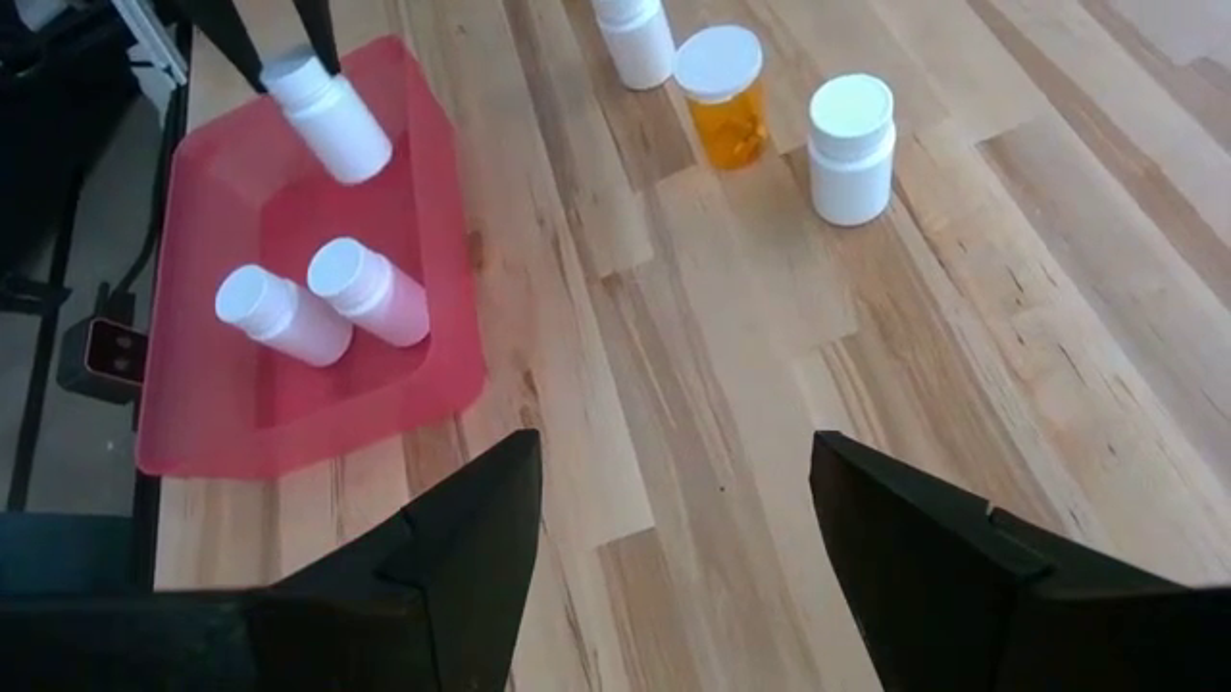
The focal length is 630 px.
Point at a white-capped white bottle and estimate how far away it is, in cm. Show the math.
Location: (331, 118)
Edges: (300, 134), (357, 94)
Size in the image = √((357 - 300)² + (134 - 94)²) = 70 px
Real size ≈ 3.8 cm
Distance from the camera = focal length × real size / size in the image = 630 × 3.8 / 70 = 34.2 cm
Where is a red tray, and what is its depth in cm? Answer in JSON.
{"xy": [251, 414], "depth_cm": 40.6}
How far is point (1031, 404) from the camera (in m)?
0.273
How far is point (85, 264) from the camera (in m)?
1.974
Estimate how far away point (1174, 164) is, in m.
0.292
